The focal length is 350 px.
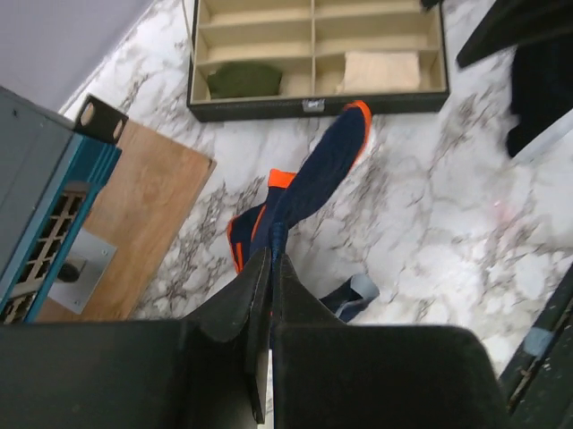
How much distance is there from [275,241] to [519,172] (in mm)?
431

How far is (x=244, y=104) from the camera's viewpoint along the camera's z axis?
0.460 metres

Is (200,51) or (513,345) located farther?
(200,51)

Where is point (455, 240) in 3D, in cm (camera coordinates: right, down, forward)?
(20.9, 2.8, 43.9)

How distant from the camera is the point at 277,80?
46.2 centimetres

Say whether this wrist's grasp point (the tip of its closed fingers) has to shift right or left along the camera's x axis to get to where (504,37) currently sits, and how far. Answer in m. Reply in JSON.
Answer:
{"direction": "right", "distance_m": 0.149}

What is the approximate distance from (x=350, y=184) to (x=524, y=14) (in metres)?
0.273

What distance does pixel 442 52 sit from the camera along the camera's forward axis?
17.17 inches

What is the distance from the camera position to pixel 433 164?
1.510ft

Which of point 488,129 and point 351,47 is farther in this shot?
point 351,47

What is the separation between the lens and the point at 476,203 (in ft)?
1.457

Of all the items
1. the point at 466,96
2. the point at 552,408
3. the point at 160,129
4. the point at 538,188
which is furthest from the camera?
the point at 160,129

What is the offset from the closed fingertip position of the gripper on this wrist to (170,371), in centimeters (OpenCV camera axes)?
(-0.6, -0.3, -11.3)

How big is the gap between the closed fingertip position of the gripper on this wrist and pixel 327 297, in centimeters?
30.0

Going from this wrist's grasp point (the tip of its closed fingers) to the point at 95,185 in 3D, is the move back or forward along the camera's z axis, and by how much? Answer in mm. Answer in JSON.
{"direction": "forward", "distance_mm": 55}

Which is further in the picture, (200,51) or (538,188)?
(200,51)

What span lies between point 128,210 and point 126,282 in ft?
0.327

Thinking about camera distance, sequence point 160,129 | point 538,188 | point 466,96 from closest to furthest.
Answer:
1. point 538,188
2. point 466,96
3. point 160,129

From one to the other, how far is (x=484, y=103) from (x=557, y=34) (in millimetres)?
261

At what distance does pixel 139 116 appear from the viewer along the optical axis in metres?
0.525

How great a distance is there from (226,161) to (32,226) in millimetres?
331

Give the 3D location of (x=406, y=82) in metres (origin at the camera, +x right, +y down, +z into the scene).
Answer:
(0.147, -0.170, 0.434)

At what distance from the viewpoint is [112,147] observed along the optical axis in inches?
7.90

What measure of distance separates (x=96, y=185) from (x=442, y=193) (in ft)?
1.306

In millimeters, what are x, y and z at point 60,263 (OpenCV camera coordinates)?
(-142, 28, 216)

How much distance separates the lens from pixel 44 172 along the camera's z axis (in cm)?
17.6

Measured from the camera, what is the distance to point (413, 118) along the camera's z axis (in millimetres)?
475
